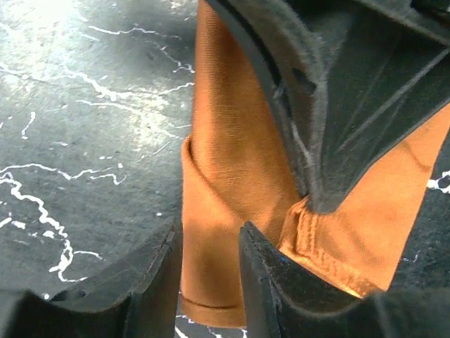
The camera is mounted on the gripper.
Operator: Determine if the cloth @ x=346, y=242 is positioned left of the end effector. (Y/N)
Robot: N
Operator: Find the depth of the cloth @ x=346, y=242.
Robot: Roughly 164mm from the viewpoint.
